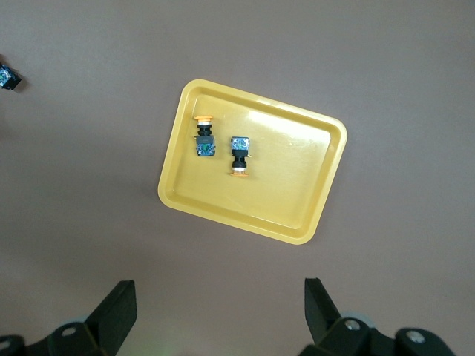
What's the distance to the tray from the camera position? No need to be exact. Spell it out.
twenty-two inches
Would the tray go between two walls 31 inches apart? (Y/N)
Y
